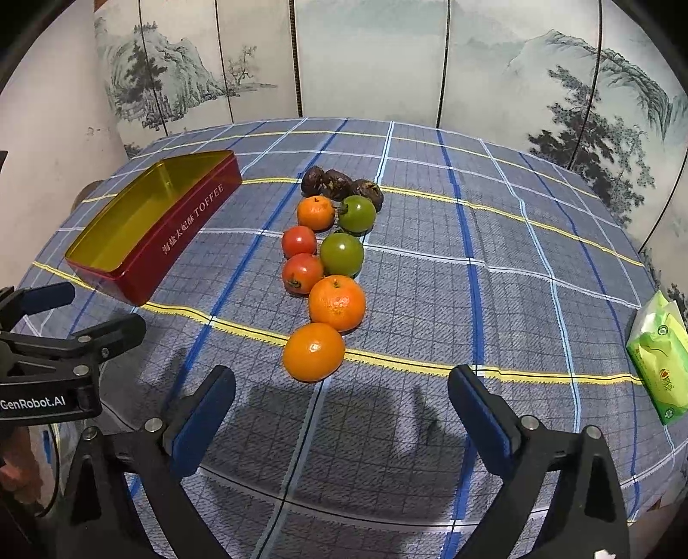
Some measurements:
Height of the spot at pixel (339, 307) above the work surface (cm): 3
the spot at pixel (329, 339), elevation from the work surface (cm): 3
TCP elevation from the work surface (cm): 4
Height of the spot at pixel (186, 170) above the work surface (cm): 2
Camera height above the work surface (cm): 17
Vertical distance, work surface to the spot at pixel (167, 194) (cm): 0
